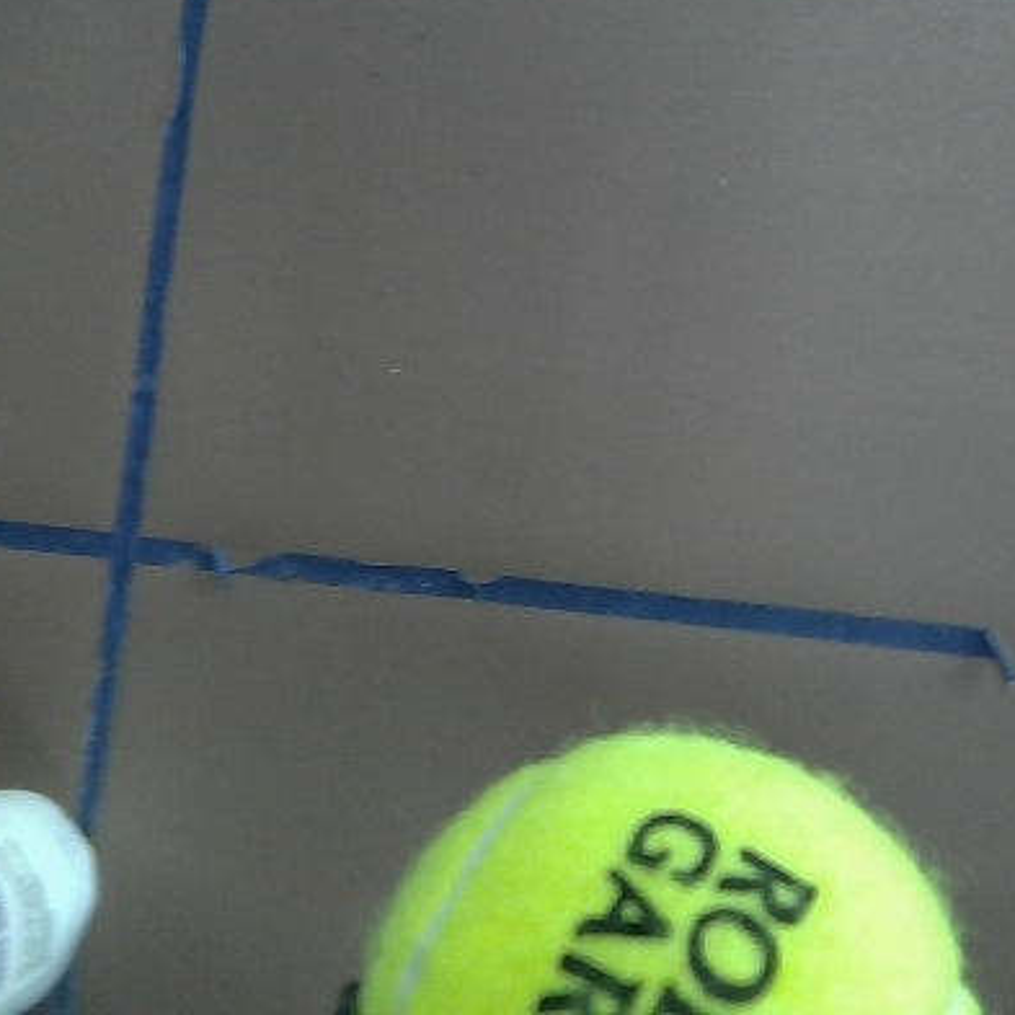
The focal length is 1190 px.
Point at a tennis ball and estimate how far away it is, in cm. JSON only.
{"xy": [657, 871], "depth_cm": 13.4}
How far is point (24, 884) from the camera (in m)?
0.370
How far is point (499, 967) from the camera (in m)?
0.126
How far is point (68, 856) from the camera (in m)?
0.399
